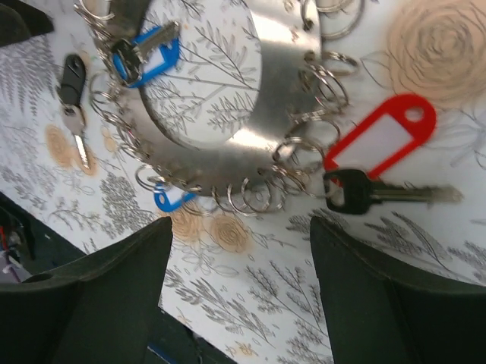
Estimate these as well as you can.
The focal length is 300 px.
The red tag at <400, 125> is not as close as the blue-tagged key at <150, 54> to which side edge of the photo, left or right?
Left
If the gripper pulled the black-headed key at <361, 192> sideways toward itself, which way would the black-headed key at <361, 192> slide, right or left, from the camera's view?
Left
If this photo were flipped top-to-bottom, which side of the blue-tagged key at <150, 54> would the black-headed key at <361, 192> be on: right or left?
Right
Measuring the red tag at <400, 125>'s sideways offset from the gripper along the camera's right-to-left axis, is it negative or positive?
Negative
